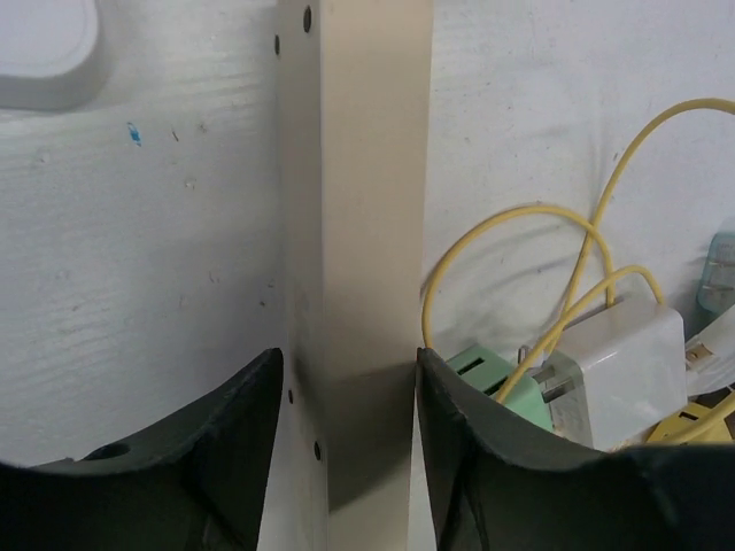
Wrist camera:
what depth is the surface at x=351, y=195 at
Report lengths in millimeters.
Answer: 108 millimeters
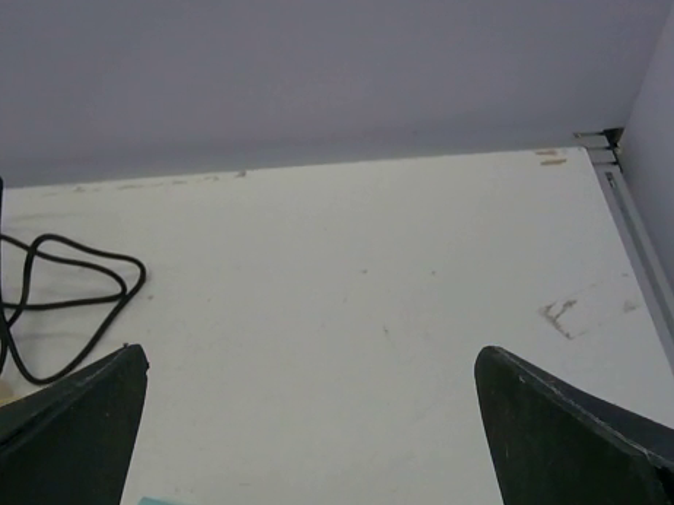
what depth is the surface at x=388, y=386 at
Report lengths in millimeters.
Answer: 552 millimeters
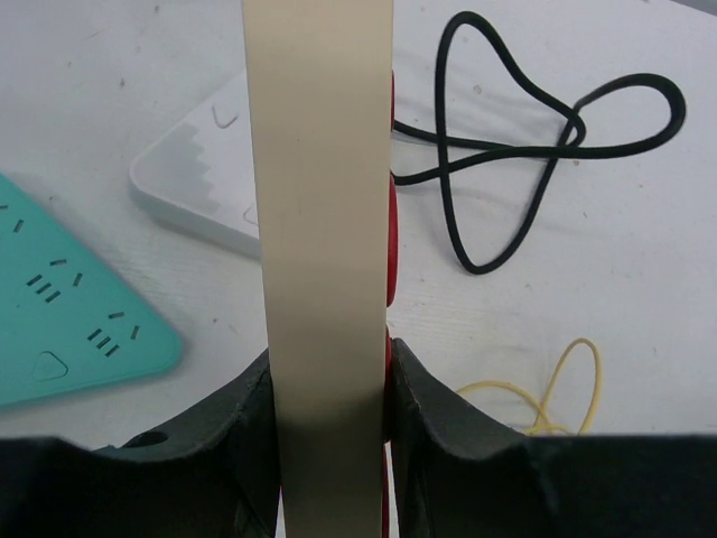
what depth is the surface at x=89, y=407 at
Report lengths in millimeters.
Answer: 253 millimeters
